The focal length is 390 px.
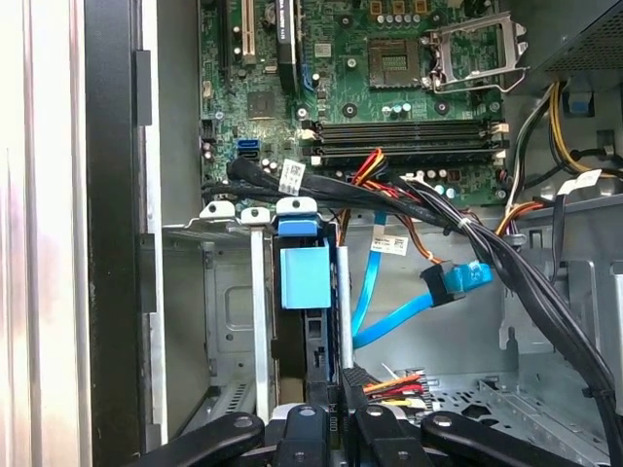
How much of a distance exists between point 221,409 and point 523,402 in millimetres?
218

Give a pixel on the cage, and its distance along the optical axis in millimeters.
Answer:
(229, 321), 317 millimeters

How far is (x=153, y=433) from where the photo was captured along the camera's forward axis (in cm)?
15.2

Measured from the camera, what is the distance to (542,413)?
263 millimetres

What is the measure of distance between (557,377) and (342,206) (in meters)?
0.192

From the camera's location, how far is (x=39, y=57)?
33.0 cm

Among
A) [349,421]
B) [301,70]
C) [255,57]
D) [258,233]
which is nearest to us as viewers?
[349,421]

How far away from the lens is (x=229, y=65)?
311 mm

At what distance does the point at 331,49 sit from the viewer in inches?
12.37

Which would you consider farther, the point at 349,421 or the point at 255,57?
the point at 255,57

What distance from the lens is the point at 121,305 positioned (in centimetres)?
14.8

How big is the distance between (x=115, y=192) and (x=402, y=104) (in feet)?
0.786

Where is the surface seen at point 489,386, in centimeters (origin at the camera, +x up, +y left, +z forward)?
(-12.0, -14.5, 30.8)

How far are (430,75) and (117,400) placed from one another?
30.6 centimetres

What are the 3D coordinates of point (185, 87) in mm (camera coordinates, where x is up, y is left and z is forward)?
(107, 87, 272)

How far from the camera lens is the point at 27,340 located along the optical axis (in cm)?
32.1

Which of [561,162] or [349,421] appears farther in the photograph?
[561,162]

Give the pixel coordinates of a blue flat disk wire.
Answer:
[458, 280]

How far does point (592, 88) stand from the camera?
1.040 feet
